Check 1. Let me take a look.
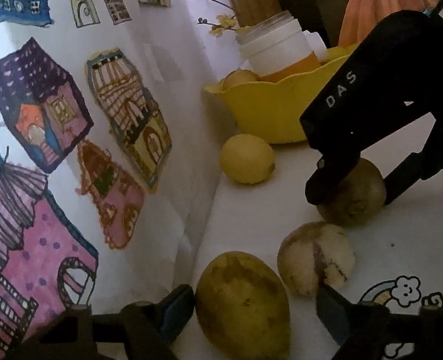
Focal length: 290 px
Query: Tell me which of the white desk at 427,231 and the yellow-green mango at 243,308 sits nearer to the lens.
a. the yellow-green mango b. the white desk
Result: a
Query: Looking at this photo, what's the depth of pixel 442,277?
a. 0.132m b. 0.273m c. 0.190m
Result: a
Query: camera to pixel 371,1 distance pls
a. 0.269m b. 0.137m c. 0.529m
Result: c
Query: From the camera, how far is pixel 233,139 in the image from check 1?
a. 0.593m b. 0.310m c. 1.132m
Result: b
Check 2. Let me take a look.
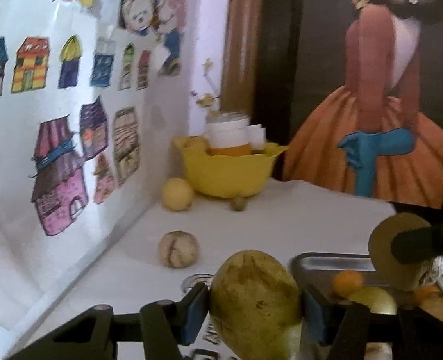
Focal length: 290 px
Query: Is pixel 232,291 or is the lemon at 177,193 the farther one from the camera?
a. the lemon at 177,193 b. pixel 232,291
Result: a
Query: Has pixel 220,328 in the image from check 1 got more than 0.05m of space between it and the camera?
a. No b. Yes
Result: b
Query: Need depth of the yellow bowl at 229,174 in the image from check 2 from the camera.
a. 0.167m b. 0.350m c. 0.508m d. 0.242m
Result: c
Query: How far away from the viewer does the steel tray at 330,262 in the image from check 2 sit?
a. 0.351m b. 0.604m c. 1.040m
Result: a
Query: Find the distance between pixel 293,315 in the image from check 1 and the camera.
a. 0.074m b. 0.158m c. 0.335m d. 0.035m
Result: b
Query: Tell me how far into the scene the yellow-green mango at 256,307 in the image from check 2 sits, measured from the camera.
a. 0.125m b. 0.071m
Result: a
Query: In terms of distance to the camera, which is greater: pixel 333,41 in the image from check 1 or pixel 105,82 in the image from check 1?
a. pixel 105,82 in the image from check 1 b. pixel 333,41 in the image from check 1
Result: b
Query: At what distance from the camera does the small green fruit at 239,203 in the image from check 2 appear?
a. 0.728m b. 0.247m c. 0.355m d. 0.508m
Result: d
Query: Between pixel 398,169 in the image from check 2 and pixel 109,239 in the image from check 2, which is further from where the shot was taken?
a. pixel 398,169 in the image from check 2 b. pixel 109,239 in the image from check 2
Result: a
